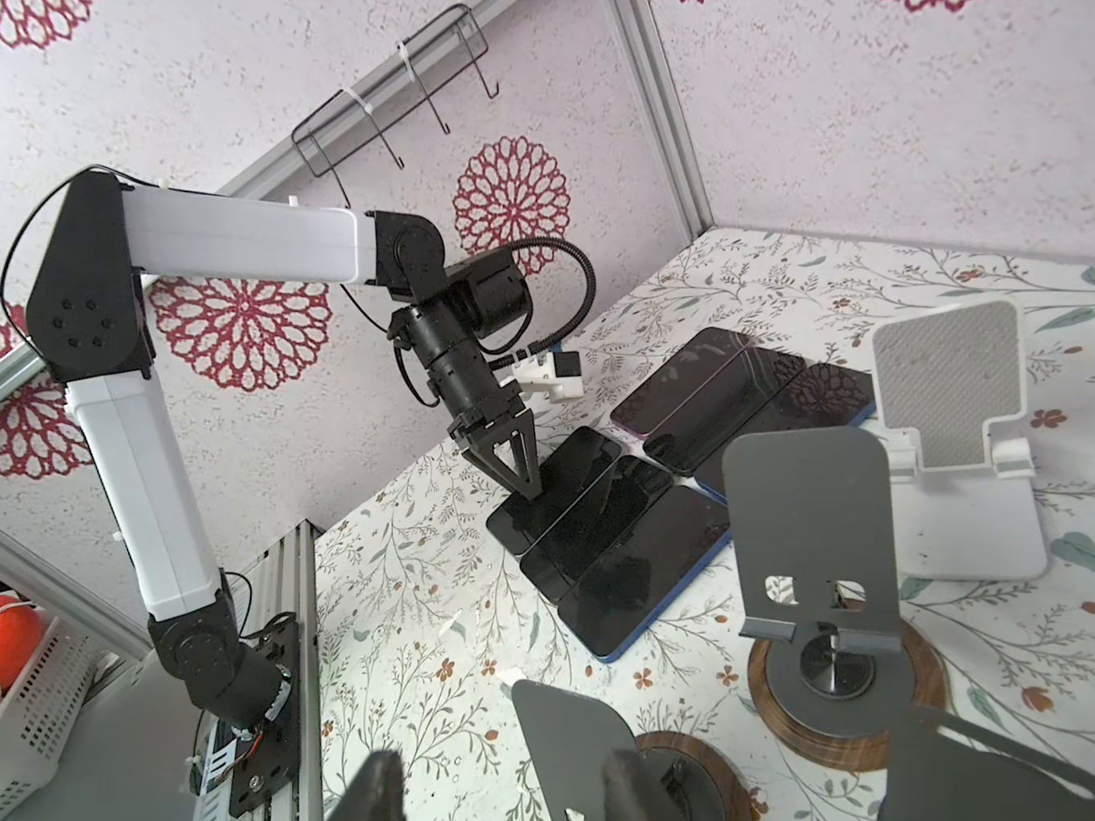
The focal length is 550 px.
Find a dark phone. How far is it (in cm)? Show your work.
Position in the image: (587, 452)
Opposite edges: (499, 541), (605, 436)
Size in the image = √((605 − 499)² + (541 − 436)²) = 149 px
Actual size ≈ 14.8 cm
Distance from the camera = focal length × actual size ÷ size in the image = 550 × 14.8 ÷ 149 = 54.6 cm
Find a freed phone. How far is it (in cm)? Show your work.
Position in the image: (712, 347)
Opposite edges: (623, 428), (730, 331)
Size in the image = √((730 − 623)² + (428 − 331)²) = 144 px
Actual size ≈ 14.7 cm
Distance from the camera = focal length × actual size ÷ size in the image = 550 × 14.7 ÷ 144 = 56.1 cm
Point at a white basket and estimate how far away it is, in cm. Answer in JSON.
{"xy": [9, 759], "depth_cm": 65.4}
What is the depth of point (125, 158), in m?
0.594
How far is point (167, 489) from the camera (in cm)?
43.2
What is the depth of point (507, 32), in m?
0.660
